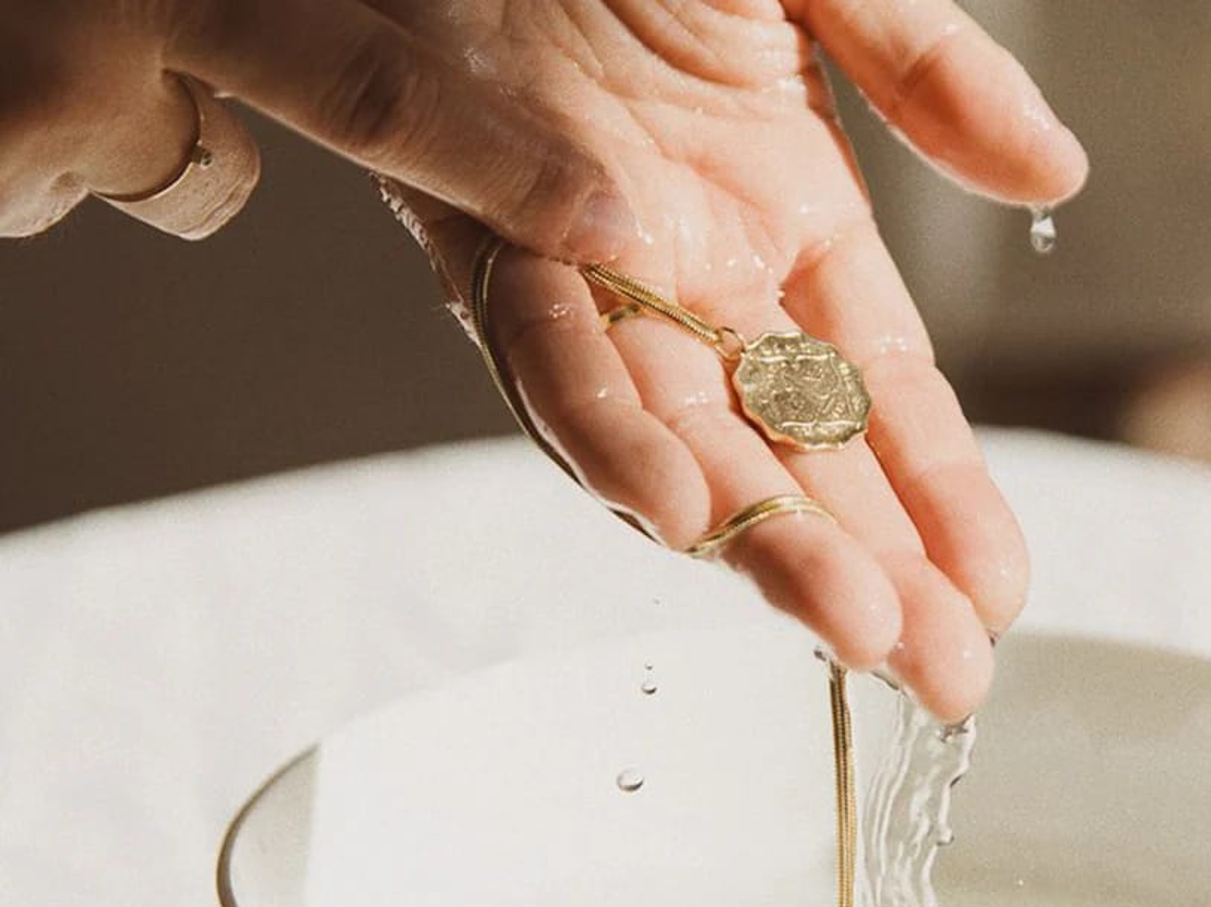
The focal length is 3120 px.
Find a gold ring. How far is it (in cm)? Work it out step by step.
Position in the image: (200, 171)
Endpoints: (167, 231), (232, 116)
Apparent size = √((232 − 167)² + (231 − 116)²) = 132 px
Real size ≈ 2.0 cm
Depth = focal length × real size / apparent size = 3120 × 2.0 / 132 = 47.3 cm
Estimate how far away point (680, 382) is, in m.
0.433
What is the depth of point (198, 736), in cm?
48.1
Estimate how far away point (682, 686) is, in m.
0.425
